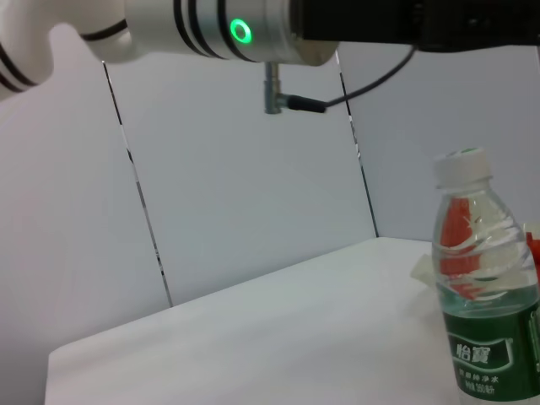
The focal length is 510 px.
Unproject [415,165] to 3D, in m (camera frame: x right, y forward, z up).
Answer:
(0.228, 0.835, 0.062)

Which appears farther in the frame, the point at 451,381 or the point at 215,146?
the point at 215,146

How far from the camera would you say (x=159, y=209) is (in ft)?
2.805

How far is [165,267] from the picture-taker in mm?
862

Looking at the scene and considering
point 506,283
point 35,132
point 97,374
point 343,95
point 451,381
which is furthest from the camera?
point 343,95

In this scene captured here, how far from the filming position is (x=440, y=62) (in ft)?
2.379

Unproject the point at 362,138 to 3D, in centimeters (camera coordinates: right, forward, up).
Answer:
(16.1, 95.1, 12.1)

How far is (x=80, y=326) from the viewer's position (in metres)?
0.817

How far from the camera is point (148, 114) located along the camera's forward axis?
0.844 m

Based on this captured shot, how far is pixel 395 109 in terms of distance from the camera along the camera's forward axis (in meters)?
0.842

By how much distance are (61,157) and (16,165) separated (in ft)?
0.209

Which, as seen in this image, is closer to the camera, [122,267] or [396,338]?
[396,338]

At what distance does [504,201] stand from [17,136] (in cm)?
71.0

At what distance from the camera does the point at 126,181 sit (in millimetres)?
836

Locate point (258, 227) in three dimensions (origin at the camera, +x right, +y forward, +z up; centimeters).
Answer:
(-3.1, 91.3, -4.2)

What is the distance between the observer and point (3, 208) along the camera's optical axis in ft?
2.549

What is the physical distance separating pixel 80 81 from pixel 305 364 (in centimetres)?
57.3

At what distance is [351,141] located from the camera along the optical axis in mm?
969

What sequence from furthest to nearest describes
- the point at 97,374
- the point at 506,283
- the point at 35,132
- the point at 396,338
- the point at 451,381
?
the point at 35,132 → the point at 97,374 → the point at 396,338 → the point at 451,381 → the point at 506,283

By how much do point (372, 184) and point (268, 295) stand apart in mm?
322

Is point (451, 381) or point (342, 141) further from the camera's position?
point (342, 141)

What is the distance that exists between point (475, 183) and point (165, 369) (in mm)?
419

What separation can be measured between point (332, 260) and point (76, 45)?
54.5cm
